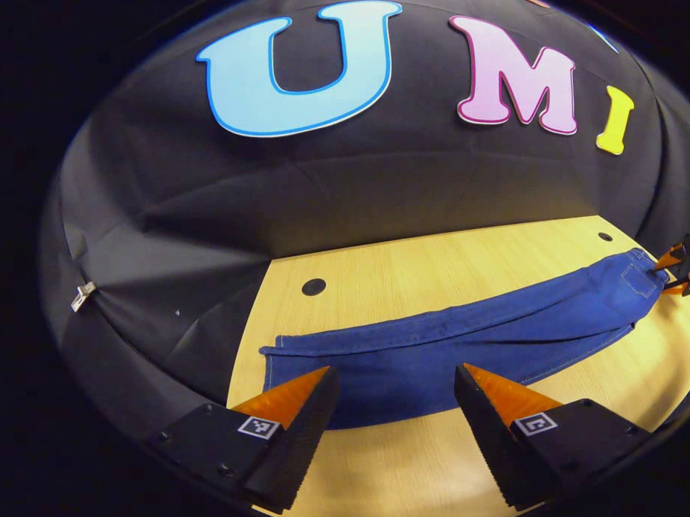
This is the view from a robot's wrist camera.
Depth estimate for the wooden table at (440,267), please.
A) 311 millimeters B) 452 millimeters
B) 452 millimeters
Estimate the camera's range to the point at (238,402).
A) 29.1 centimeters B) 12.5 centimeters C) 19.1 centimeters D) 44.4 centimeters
A) 29.1 centimeters
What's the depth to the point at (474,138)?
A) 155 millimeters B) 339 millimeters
B) 339 millimeters
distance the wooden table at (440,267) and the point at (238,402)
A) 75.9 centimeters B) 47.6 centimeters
B) 47.6 centimeters
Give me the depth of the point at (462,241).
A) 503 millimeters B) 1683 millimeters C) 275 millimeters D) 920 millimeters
A) 503 millimeters
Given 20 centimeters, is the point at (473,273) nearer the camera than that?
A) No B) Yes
A) No
